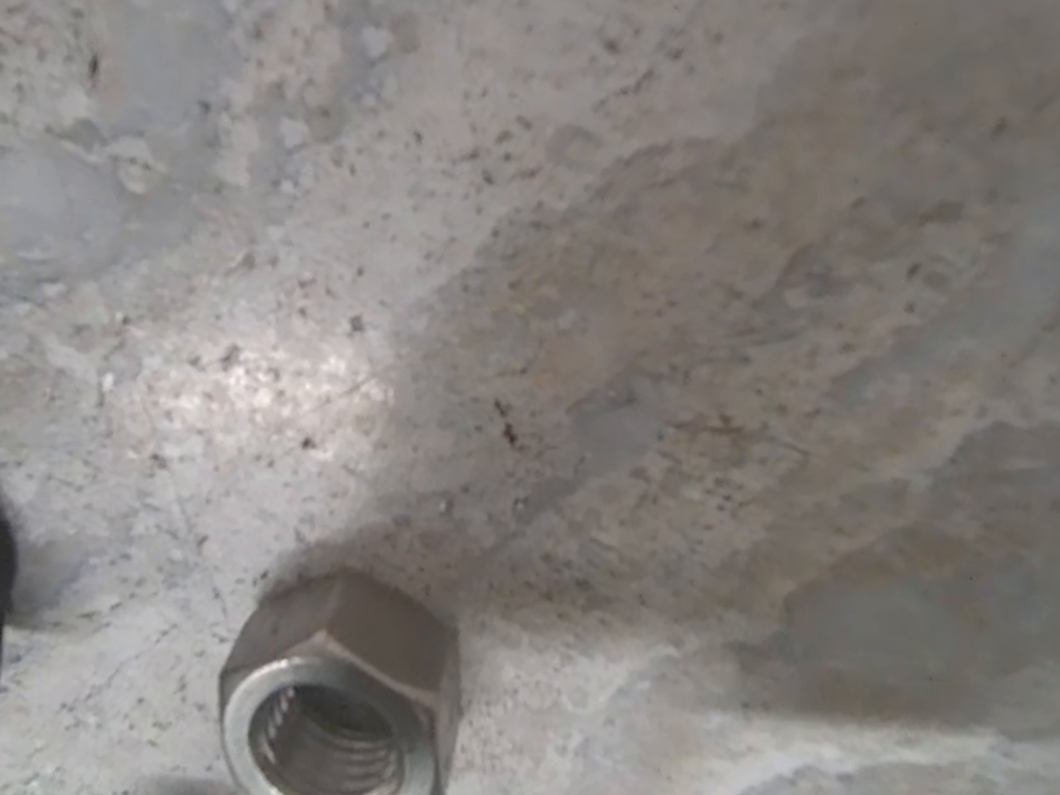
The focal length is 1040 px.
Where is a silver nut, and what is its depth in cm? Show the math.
Pixel: (337, 680)
Edges: (221, 706), (457, 706)
Size in the image = 457 - 221 = 236 px
Real size ≈ 2.5 cm
Depth = focal length · real size / size in the image = 1040 · 2.5 / 236 = 11.0 cm
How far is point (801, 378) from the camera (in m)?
0.096
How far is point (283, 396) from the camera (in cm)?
10.7
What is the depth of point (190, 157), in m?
0.099
